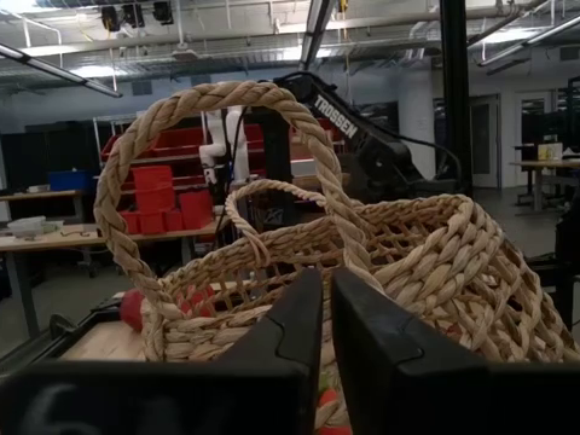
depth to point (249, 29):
4.0 m
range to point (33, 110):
4.6 m
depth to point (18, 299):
2.6 m
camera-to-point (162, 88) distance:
4.7 m
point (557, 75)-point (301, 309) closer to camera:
Point (301, 309)
